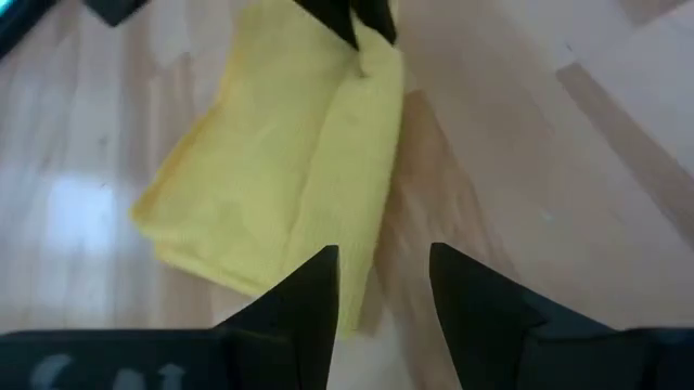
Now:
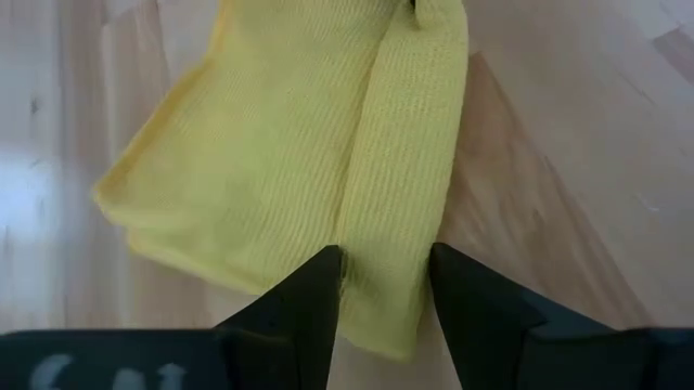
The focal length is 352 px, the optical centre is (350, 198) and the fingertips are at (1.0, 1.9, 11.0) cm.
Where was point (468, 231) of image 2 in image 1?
[402, 237]
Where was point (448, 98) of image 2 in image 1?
[383, 131]
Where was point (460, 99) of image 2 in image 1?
[394, 131]
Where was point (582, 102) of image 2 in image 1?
[500, 128]
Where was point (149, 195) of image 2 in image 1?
[169, 214]
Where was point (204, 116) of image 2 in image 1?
[210, 151]
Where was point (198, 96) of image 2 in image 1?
[208, 135]
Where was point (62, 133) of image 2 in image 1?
[121, 161]
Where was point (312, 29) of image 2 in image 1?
[292, 78]
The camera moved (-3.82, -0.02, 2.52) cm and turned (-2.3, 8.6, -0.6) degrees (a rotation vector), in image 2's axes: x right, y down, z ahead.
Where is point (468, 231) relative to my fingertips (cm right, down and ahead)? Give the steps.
Same point in image 1: (402, 237)
Lens distortion: small
With the camera's turn undone = (402, 237) rotated by (2.3, -8.6, 0.6) degrees = (348, 223)
Shift in x = 348 - 468 = -120 px
Pixels from centre = 348 - 350 = -2 px
Depth = (focal length * move right - pixels from centre * move ahead) / shift = (352 * (-3.82) - (-2) * 2.52) / (-120) = (-1344.64 - (-5.04)) / (-120) = -1339.6 / (-120) = 11.2 cm
Right of the camera = (x - centre x) * depth / focal length = (468 - 350) * 11.2 / 352 = 3.8 cm
Down from the camera = (y - centre y) * depth / focal length = (231 - 198) * 11.2 / 352 = 1.0 cm
Offset = (right, down, depth) - fingertips = (3.8, 1.0, 11.2) - (1.0, 1.9, 11.0) = (2.8, -0.9, 0.2) cm
Between the fingers? maybe
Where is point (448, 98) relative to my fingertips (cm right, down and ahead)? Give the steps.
Same point in image 1: (383, 131)
Lens distortion: small
With the camera's turn undone = (383, 131) rotated by (2.3, -8.6, 0.6) degrees = (331, 117)
Shift in x = 331 - 448 = -117 px
Pixels from centre = 331 - 350 = -19 px
Depth = (focal length * move right - pixels from centre * move ahead) / shift = (352 * (-3.82) - (-19) * 2.52) / (-117) = (-1344.64 - (-47.88)) / (-117) = -1296.76 / (-117) = 11.1 cm
Right of the camera = (x - centre x) * depth / focal length = (448 - 350) * 11.1 / 352 = 3.1 cm
Down from the camera = (y - centre y) * depth / focal length = (98 - 198) * 11.1 / 352 = -3.2 cm
Offset = (right, down, depth) - fingertips = (3.1, -3.2, 11.1) - (1.0, 1.9, 11.0) = (2.1, -5.1, 0.1) cm
Between the fingers? no
